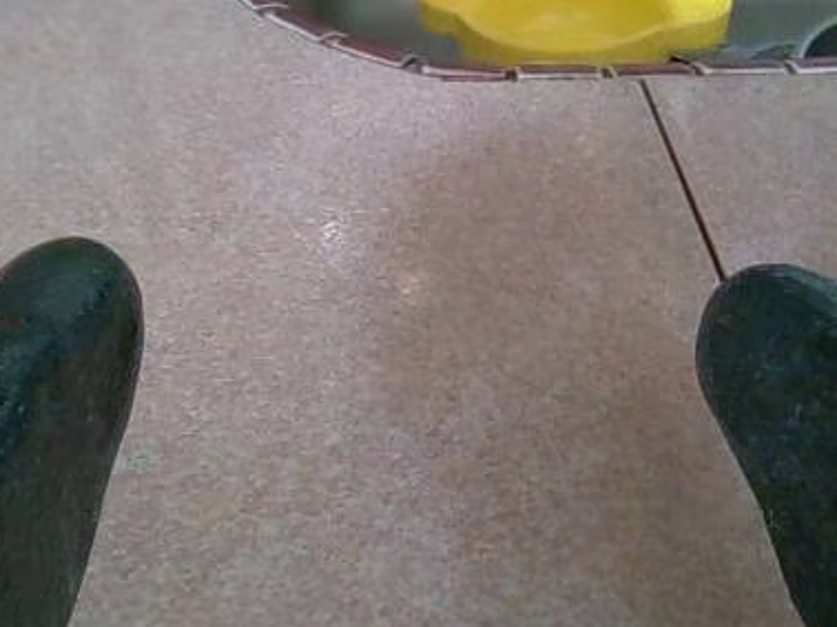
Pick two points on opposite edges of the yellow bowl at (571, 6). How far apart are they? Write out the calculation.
Real span ≈ 14.0 cm
Opposite edges: (419, 6), (731, 6)
Span in the image = 731 - 419 = 312 px
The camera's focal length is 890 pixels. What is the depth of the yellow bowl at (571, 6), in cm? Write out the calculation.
Distance = focal length * real span / span in the image = 890 * 14.0 / 312 = 39.9 cm
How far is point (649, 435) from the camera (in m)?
0.126
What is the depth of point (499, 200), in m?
0.163
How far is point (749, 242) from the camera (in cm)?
15.4
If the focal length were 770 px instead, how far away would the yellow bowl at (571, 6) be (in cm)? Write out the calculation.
Distance = focal length * real span / span in the image = 770 * 14.0 / 312 = 34.6 cm
